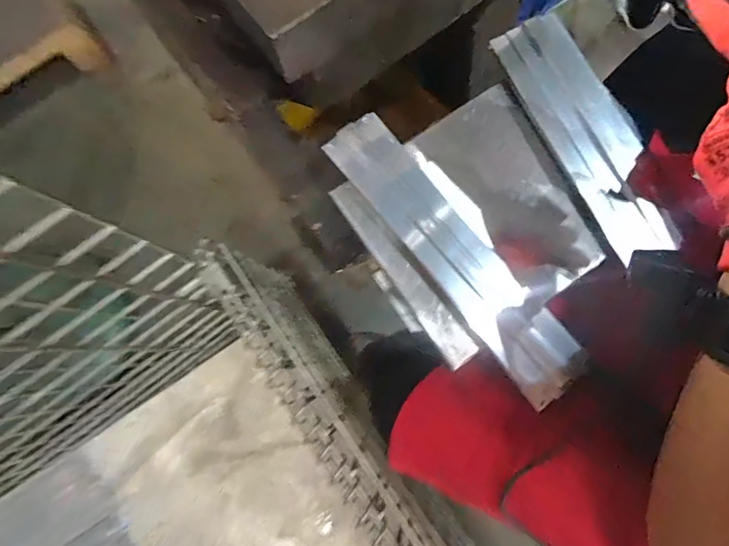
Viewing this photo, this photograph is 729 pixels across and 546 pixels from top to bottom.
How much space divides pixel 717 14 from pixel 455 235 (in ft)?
0.83

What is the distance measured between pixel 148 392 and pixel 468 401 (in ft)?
2.08

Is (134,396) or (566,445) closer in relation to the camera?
(566,445)

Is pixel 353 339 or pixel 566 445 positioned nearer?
pixel 566 445

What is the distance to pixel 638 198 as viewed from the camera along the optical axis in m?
0.41

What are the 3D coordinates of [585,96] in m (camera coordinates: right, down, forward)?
(0.236, -0.189, 0.432)

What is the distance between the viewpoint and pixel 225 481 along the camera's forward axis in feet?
2.67

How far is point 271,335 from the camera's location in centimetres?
52.0

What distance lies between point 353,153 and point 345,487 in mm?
343

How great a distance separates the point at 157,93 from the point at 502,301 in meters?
1.01

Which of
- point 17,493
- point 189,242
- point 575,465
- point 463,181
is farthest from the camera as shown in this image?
point 189,242

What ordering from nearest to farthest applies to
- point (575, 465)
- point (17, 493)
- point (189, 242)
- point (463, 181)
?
point (575, 465), point (463, 181), point (17, 493), point (189, 242)

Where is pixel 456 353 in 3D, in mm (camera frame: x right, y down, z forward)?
(91, 78, 412)

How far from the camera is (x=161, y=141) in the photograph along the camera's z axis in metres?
1.01

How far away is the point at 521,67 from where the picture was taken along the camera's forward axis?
1.464 feet

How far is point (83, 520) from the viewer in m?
0.75

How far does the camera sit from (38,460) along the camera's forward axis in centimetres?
73.1

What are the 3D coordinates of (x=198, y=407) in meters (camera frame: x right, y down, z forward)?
(-0.297, 0.240, 0.789)

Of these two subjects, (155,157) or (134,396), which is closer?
(134,396)

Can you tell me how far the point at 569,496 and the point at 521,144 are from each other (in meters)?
0.35

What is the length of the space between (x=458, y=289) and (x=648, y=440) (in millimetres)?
216

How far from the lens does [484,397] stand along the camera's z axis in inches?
15.75

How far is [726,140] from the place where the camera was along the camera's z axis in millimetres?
209
